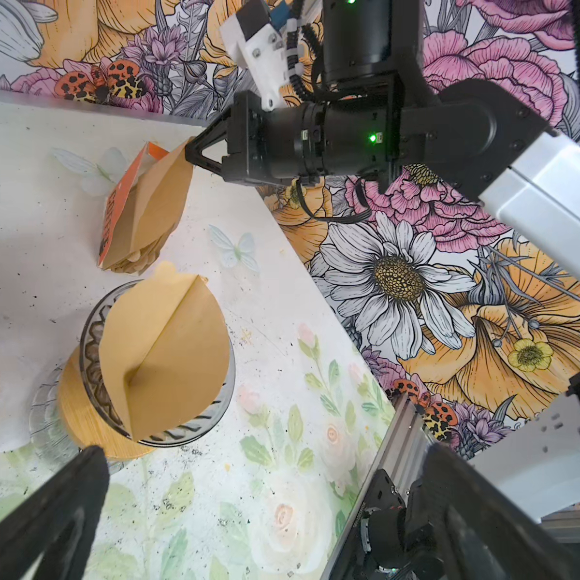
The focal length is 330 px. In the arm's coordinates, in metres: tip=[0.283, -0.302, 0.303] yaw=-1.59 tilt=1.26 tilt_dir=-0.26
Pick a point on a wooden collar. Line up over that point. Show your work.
Wooden collar: pixel (86, 427)
Spot straight below the gripper: (49, 545)
Gap right in the picture ≈ -0.019 m, after correcting for the viewing angle (in raw pixels, the point is right of the landing spot)
Gap up in the picture ≈ 0.056 m
Picture right, in the arm's axes = (cos(yaw), sin(yaw)) = (cos(-1.59), sin(-1.59)) = (-0.019, -1.000)
Picture up, in the arm's axes = (-sin(yaw), cos(yaw)) = (1.000, -0.019)
Move = gap right × picture right + gap up × picture up = -0.019 × (-0.019, -1.000) + 0.056 × (1.000, -0.019) = (0.056, 0.018) m
Target = tip + move = (0.283, -0.302) + (0.056, 0.018) = (0.339, -0.284) m
Distance to move = √(0.056² + 0.018²) = 0.059 m
Lined up already (within 0.02 m)? 0.059 ≥ 0.02, so no
